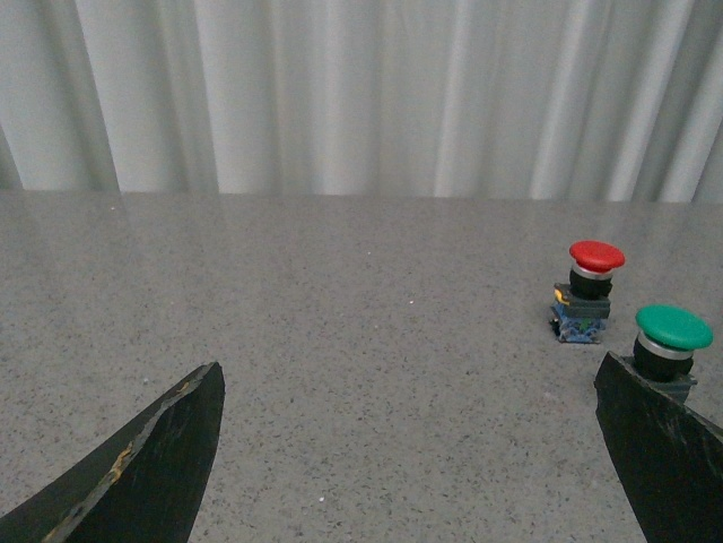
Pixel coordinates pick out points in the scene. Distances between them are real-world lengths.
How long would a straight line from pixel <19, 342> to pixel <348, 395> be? distance from pixel <19, 342> to pixel <348, 395> is roughly 27.2 centimetres
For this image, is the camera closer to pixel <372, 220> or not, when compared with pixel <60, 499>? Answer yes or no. No.
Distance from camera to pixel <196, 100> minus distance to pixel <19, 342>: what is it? Seen from the camera, pixel <196, 100> lies further off than pixel <19, 342> by about 27.5 centimetres.
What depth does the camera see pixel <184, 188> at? Measured from the camera, pixel <184, 188> is 70.8 centimetres away.
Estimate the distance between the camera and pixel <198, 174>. Measured from the camera, pixel <198, 174> is 69.7 centimetres away.
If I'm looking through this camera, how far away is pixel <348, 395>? Pixel <348, 395> appears at a camera distance of 31.3 centimetres.
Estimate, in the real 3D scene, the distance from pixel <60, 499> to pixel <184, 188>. The actual distance between pixel <60, 499> and pixel <184, 188> is close to 71.0 centimetres.
